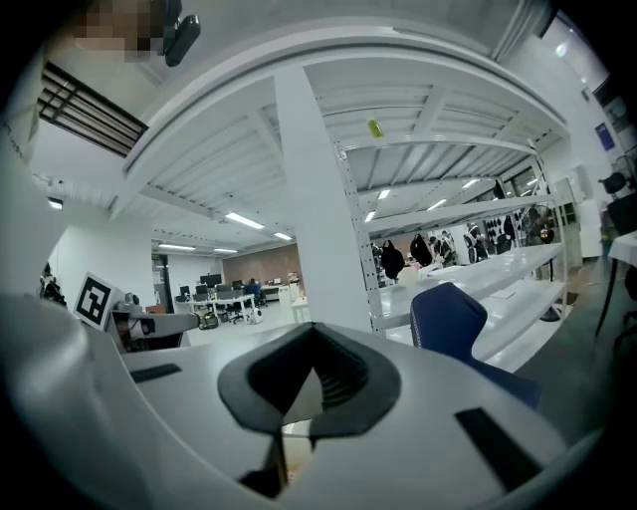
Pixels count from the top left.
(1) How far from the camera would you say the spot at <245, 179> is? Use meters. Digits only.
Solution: 2.227
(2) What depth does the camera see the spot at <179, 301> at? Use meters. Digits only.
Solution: 3.958
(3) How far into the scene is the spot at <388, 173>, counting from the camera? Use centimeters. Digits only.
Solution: 98.2
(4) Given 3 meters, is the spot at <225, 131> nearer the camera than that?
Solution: Yes
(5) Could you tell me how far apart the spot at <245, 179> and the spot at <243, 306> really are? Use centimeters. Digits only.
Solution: 323.0
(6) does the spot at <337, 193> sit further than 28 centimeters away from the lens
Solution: Yes
